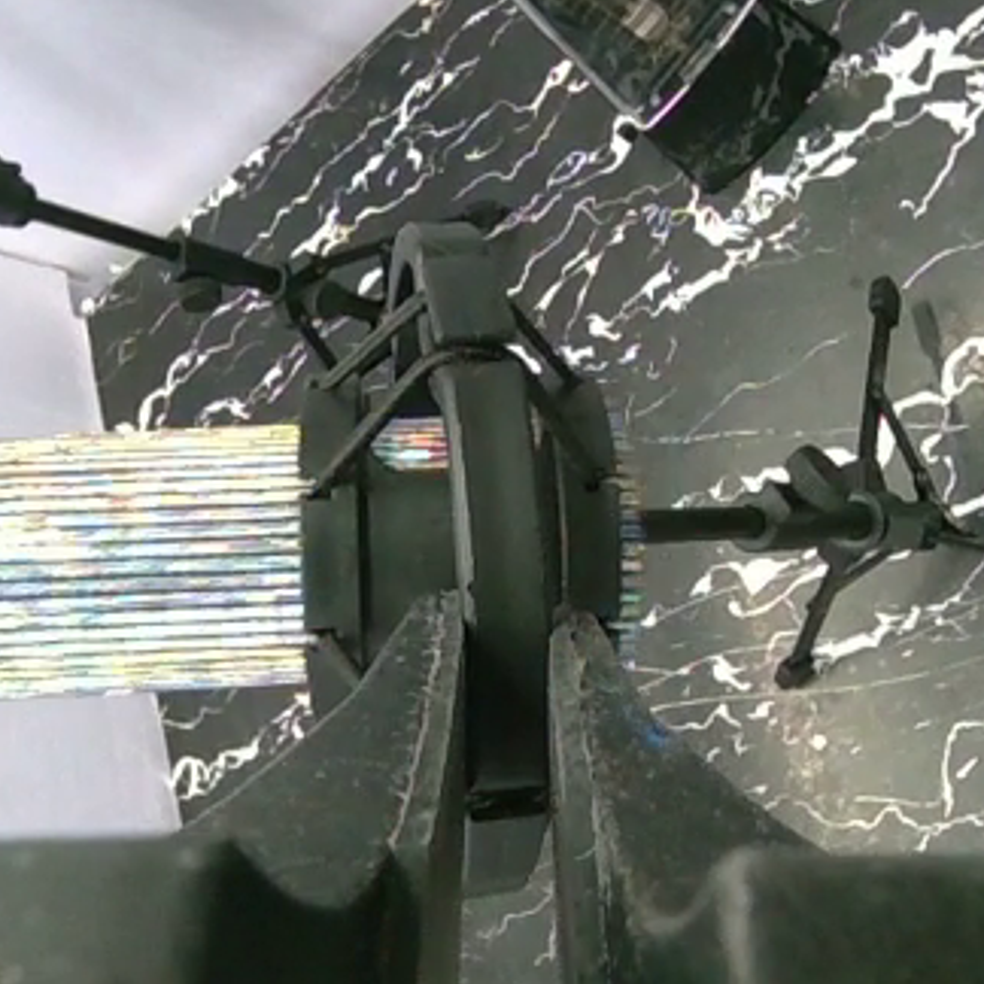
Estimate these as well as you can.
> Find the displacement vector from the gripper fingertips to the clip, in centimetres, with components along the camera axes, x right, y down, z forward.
(-0.6, -2.5, -0.8)
